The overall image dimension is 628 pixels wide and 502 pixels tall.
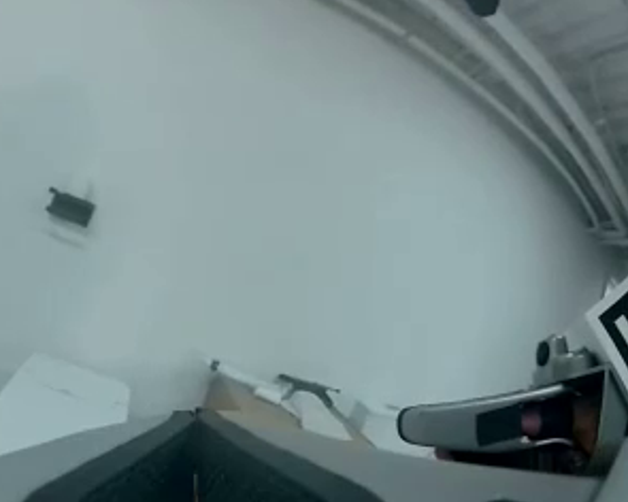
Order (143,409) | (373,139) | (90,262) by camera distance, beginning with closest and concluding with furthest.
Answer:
1. (90,262)
2. (143,409)
3. (373,139)

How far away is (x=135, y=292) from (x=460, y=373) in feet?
6.324

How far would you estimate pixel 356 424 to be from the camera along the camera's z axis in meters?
1.405

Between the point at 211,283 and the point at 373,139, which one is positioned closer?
the point at 211,283

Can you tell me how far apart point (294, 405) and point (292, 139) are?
43.59 inches

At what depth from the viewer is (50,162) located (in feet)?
3.015

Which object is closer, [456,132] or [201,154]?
[201,154]

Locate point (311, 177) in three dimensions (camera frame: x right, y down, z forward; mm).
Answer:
(-2, -322, 1448)

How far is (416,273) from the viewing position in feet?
5.748

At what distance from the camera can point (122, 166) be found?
106.2 cm

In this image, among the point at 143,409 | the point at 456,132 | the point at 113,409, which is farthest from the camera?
the point at 456,132

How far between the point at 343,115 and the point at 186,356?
1.299m

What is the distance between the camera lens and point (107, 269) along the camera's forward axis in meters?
1.048

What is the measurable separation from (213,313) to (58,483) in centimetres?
128.1

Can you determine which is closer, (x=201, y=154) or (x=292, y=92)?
(x=201, y=154)

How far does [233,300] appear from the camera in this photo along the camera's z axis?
1296 mm

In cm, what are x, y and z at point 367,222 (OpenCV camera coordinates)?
(25.0, -13.3, 159.2)

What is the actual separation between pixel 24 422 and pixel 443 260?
1.970 m

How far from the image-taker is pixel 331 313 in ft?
4.983

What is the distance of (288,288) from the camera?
141.1cm

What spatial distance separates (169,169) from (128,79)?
0.423m

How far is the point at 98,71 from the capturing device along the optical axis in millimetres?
994

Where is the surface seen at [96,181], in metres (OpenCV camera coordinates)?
(-0.804, -0.279, 1.015)
